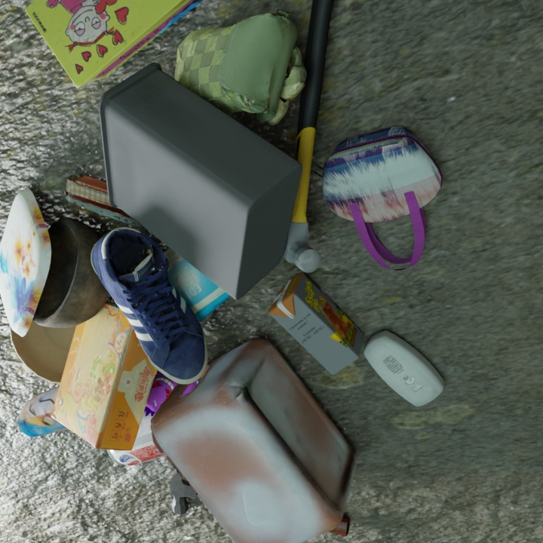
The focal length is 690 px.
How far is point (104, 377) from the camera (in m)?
0.980
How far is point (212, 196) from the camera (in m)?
0.761
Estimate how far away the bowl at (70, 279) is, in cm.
101.9
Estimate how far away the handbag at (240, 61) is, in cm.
81.6
